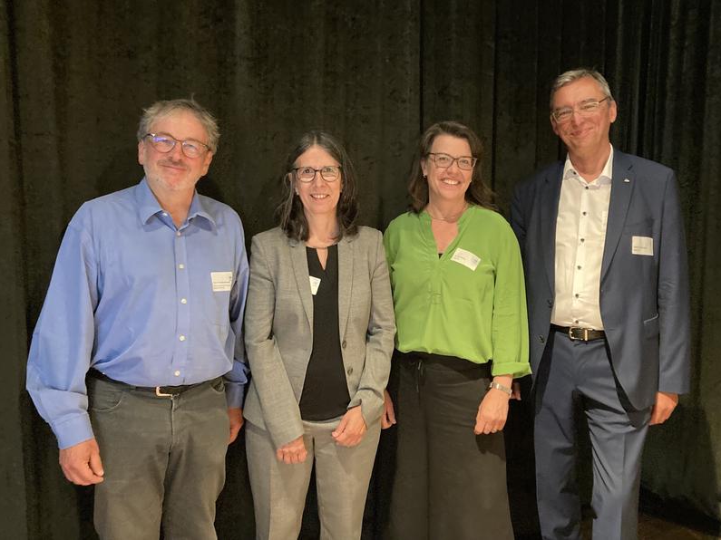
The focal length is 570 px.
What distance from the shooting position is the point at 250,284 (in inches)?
76.6

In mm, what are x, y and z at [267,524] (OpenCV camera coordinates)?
(-311, 846, 1908)

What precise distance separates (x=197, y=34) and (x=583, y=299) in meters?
1.79

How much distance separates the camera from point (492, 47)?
2.82 m

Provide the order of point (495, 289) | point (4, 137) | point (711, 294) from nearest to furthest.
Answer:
point (4, 137)
point (495, 289)
point (711, 294)

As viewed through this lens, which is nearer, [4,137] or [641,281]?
[4,137]

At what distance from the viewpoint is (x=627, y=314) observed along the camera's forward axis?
2.14 metres

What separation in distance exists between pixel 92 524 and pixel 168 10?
6.23ft

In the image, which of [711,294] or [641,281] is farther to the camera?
[711,294]

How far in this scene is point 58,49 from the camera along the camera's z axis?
1933 mm

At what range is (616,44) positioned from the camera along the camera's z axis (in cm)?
309

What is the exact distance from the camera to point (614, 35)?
310cm

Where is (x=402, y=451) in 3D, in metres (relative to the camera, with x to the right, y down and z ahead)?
(0.16, 0.68, 2.16)

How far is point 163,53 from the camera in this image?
83.5 inches

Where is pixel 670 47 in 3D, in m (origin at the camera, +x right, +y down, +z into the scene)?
(1.60, -1.15, 2.96)

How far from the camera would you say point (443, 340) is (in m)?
2.03

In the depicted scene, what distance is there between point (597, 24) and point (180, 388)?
2.77 m

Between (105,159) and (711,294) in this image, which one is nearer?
(105,159)

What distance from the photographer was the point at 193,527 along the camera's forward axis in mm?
1883

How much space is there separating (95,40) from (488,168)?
183 centimetres

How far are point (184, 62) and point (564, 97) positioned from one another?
146 centimetres

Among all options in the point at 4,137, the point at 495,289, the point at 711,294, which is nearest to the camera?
the point at 4,137

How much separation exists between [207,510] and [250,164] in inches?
51.0
